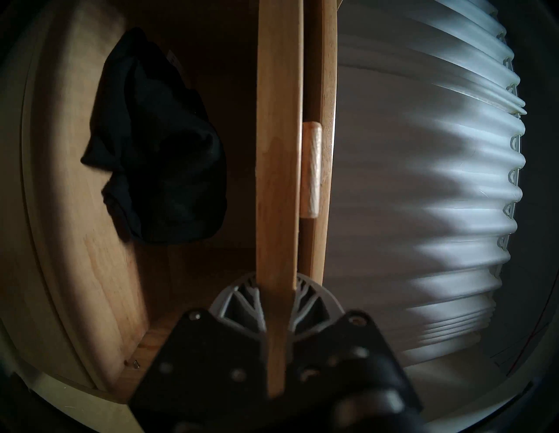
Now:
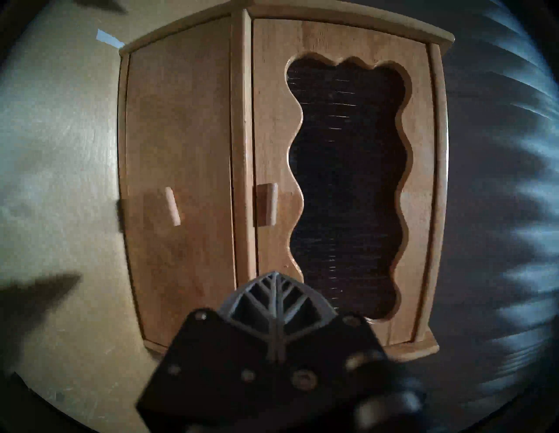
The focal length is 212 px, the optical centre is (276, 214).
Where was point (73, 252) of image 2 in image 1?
out of view
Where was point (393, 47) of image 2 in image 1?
out of view
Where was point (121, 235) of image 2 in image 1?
out of view
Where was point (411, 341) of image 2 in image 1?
hidden
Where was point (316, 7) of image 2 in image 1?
out of view
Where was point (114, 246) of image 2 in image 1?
out of view
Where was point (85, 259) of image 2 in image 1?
out of view
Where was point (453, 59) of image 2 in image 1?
[381, 37]
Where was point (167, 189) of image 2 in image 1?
out of view
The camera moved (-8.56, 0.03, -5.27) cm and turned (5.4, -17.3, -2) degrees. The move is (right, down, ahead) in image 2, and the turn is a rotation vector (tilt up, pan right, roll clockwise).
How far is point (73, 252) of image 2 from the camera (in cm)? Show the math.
Same point in image 1: out of view, so can't triangulate
Depth ≈ 18.1 cm
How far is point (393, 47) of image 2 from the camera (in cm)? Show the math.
Same point in image 1: out of view, so can't triangulate
Depth ≈ 19.3 cm
